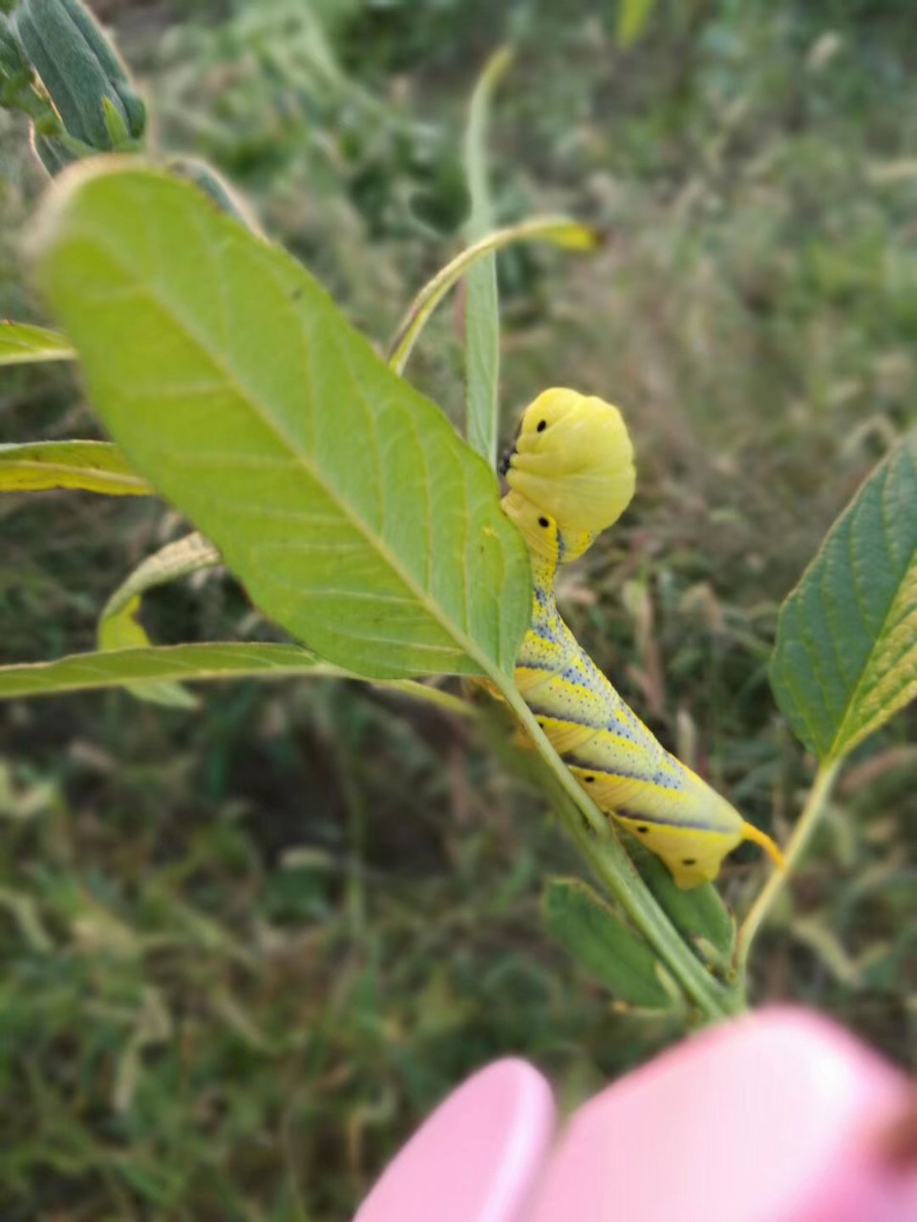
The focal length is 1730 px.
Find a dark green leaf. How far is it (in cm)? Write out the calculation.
Position in the image: (606, 945)
Opposite edges: (546, 886), (671, 1008)
Span in pixels = sqrt((671 - 546)**2 + (1008 - 886)**2) = 175 px
Actual span ~ 3.0 cm
Depth = focal length * actual span / span in pixels = 1730 * 3.0 / 175 = 29.7 cm
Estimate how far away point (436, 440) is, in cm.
21.8
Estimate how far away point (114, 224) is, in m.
0.188
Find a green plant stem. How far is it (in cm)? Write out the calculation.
Position in the image: (629, 880)
Opposite edges: (504, 692), (721, 1017)
Span in pixels = sqrt((721 - 504)**2 + (1017 - 692)**2) = 391 px
Actual span ~ 6.1 cm
Depth = focal length * actual span / span in pixels = 1730 * 6.1 / 391 = 27.0 cm
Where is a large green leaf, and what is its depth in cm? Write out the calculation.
Position in the image: (282, 431)
Opposite edges: (61, 178), (501, 680)
Span in pixels = sqrt((501 - 61)**2 + (680 - 178)**2) = 668 px
Actual span ~ 8.1 cm
Depth = focal length * actual span / span in pixels = 1730 * 8.1 / 668 = 21.0 cm
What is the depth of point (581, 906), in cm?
30.1
